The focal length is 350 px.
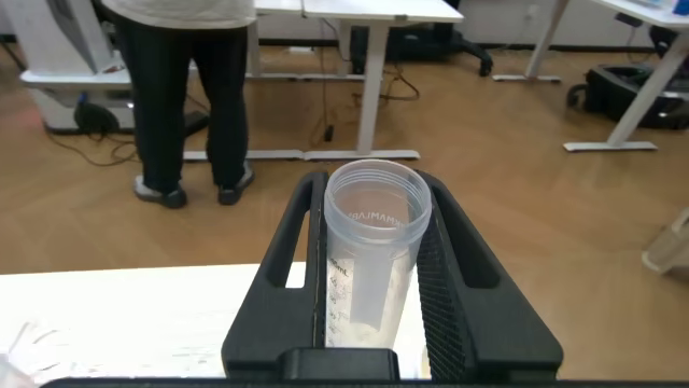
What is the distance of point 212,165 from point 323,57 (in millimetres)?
1762

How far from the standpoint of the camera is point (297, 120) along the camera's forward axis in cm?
203.4

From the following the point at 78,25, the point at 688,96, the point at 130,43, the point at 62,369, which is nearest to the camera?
the point at 62,369

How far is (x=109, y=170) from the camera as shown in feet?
5.230

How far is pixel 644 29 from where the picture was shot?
3240 mm

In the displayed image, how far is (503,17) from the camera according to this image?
9.866 feet

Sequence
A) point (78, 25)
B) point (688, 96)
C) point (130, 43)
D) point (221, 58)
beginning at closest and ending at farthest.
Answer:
point (130, 43) < point (221, 58) < point (78, 25) < point (688, 96)

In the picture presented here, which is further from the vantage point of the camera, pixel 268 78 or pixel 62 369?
pixel 268 78

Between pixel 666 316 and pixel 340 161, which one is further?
pixel 340 161

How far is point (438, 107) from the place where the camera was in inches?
89.14

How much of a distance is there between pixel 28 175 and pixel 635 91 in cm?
324.9

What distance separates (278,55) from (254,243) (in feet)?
6.371

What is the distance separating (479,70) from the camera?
109.43 inches

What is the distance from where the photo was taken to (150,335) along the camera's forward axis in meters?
0.334

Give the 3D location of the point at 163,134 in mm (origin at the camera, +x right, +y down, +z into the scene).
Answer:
(-607, -215, 1181)

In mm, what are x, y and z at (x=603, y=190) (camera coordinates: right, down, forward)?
(1305, -37, 1725)

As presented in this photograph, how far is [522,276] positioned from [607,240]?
0.495 metres

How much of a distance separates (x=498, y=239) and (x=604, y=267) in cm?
40.5

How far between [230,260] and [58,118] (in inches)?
50.41

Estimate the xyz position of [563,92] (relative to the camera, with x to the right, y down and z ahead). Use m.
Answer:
(1.651, -0.784, 2.577)

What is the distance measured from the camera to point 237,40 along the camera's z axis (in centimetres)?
110.6

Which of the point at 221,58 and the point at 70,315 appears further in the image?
the point at 221,58

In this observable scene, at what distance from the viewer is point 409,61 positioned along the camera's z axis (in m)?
2.809
